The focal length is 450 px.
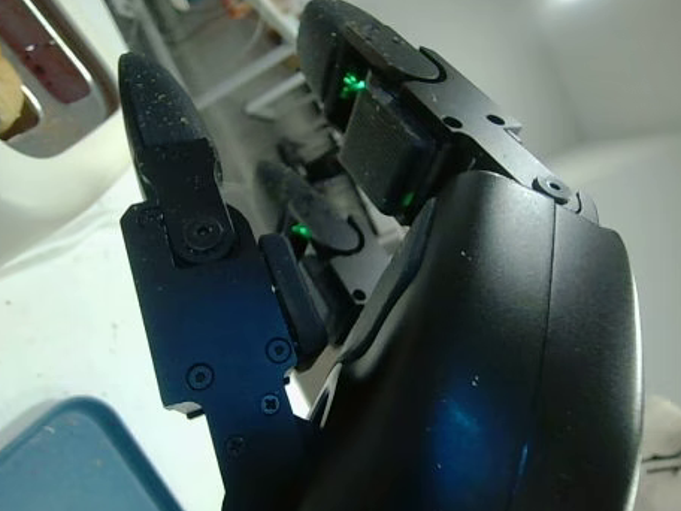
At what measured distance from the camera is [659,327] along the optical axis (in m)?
2.96

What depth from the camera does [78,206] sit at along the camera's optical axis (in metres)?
0.14

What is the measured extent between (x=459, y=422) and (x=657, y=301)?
11.633ft

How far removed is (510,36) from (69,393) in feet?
12.49

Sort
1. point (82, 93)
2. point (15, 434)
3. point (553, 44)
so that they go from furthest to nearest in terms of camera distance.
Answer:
point (553, 44) > point (15, 434) > point (82, 93)

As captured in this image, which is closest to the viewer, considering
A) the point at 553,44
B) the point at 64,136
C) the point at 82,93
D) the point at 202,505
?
the point at 64,136

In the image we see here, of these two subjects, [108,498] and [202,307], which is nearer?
[202,307]

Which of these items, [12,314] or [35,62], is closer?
[35,62]

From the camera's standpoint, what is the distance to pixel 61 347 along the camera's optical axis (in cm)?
29.2

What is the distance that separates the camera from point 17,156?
0.414ft

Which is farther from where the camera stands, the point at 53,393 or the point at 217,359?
the point at 53,393

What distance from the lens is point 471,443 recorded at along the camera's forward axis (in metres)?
0.06

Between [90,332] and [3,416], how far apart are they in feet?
0.28

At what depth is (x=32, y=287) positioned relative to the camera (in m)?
0.29

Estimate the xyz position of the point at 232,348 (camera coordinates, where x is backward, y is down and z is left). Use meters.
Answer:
(-0.073, 0.015, 0.018)

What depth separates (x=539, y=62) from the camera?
336.7cm

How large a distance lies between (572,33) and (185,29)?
2624mm

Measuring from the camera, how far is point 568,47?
10.882ft

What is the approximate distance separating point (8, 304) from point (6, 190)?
0.638 feet

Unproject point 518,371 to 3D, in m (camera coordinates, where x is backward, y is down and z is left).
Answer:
(-0.060, 0.015, -0.024)

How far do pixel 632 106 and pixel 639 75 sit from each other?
0.20 meters

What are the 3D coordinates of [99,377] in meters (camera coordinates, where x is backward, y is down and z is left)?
(-0.308, 0.087, 0.172)

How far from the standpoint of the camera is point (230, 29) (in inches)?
116.09
